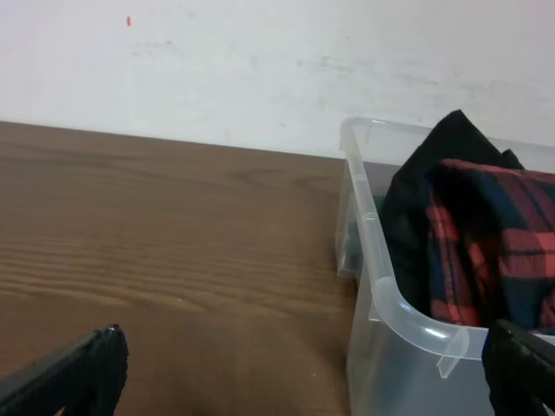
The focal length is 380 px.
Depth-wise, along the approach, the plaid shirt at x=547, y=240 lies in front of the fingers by 4.2in.
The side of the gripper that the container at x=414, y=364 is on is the right.
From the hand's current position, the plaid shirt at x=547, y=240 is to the right.
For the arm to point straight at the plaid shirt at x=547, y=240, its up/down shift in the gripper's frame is 1.3in down.
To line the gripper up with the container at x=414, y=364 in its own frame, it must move 2.7in down.
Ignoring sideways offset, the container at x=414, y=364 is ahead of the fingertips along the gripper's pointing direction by 2.1in.
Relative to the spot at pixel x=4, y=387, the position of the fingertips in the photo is higher.
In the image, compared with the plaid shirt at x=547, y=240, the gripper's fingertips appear lower.
